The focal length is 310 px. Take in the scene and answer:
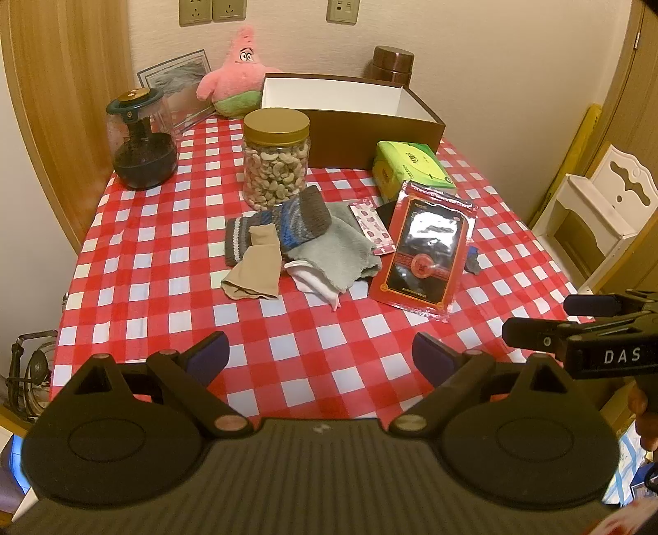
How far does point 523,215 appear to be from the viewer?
5.150 feet

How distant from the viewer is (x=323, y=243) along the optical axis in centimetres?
37.7

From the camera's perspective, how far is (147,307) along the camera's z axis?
33.0 cm

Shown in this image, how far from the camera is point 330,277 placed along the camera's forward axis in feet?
1.124

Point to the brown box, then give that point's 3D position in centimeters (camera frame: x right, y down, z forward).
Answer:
(370, 131), at (8.6, -22.9, 50.7)

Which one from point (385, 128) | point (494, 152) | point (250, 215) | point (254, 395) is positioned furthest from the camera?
point (494, 152)

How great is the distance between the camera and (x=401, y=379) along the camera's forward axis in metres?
0.305

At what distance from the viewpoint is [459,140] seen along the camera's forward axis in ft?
3.458

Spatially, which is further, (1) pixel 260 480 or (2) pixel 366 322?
(2) pixel 366 322

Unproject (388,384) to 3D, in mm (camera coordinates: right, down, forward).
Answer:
(70, 129, 299)

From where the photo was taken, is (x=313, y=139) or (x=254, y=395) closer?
(x=254, y=395)

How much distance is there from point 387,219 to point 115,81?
65.1cm

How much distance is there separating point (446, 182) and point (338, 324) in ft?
0.898

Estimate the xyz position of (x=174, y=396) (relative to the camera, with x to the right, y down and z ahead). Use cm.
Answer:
(-3.8, 3.5, 6.7)

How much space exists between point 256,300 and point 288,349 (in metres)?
0.074

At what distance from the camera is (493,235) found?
0.491 meters

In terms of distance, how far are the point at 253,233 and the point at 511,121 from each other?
124.0 centimetres

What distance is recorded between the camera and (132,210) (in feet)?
1.432
